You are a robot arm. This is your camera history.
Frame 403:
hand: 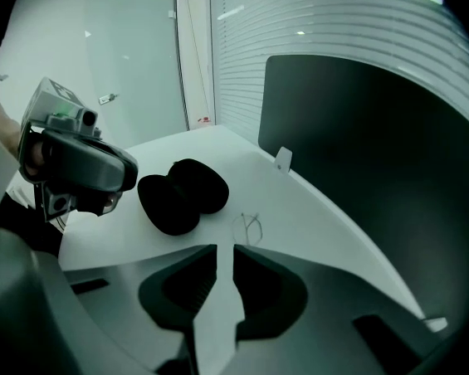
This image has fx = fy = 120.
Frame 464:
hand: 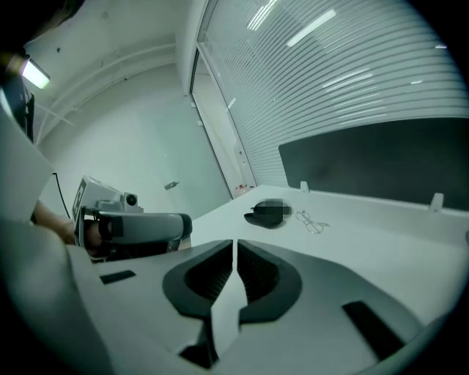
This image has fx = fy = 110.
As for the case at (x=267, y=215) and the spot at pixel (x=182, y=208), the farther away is the spot at pixel (x=182, y=208).
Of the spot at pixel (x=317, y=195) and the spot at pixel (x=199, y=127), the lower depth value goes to the spot at pixel (x=317, y=195).
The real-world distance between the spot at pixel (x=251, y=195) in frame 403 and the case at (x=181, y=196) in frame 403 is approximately 133 mm.
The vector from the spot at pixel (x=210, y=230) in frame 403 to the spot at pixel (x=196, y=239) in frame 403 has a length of 26 mm.
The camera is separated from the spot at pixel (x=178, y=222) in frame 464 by 90 mm.
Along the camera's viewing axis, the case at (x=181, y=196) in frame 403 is 214 mm out.
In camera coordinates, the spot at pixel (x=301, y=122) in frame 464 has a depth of 396 mm.
